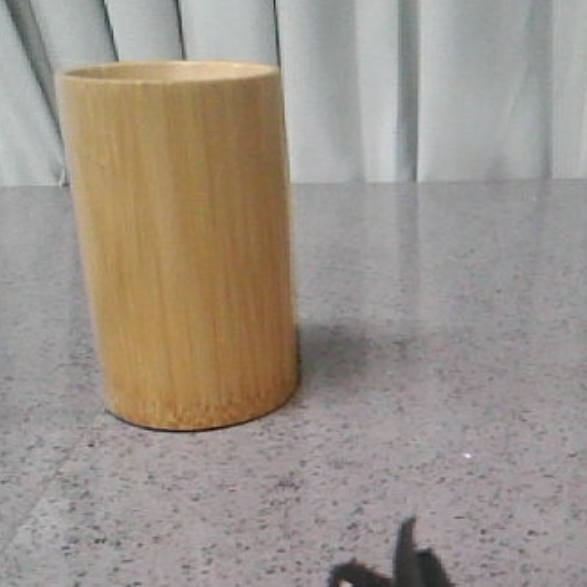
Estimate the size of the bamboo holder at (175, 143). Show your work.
Actual size ≈ 14.9 cm
Edge pixels: (167, 62), (197, 428)
Apparent size = sqrt((197 - 167)^2 + (428 - 62)^2) = 367 px
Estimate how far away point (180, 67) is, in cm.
36.1
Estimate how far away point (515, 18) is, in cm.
68.7
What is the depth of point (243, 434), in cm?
34.3
